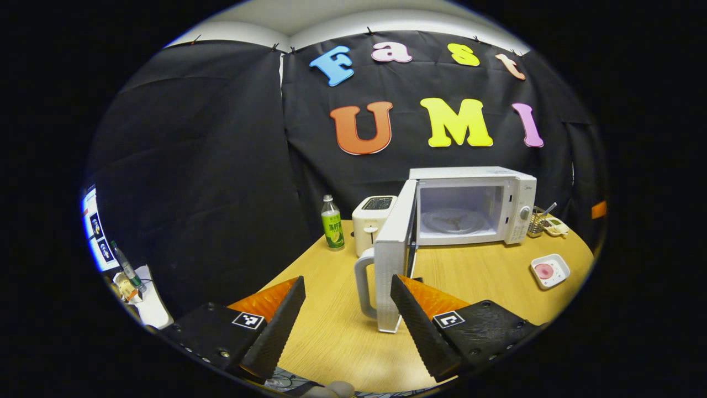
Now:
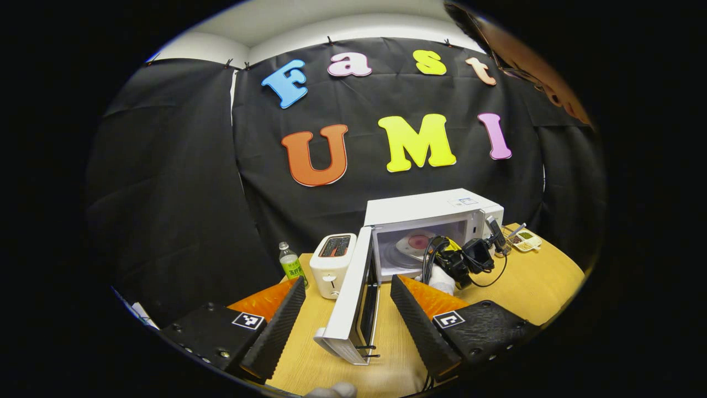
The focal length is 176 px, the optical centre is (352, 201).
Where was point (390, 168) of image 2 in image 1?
[431, 143]
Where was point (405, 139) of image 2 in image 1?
[445, 118]
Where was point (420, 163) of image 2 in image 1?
[459, 141]
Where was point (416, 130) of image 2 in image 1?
[456, 112]
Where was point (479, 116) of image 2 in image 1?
[513, 105]
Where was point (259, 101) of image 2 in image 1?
[308, 80]
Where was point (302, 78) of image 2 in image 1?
[348, 62]
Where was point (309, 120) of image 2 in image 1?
[356, 97]
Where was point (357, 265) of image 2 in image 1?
[405, 196]
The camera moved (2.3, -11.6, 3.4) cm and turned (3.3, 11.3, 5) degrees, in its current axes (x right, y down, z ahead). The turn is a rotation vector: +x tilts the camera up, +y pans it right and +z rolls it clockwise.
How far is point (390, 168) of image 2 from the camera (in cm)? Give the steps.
Match in image 1: (431, 143)
Lens distortion: too large to triangulate
Depth ~ 75.6 cm
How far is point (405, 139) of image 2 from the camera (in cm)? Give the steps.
Match in image 1: (445, 118)
Lens distortion: too large to triangulate
Depth ~ 73.2 cm
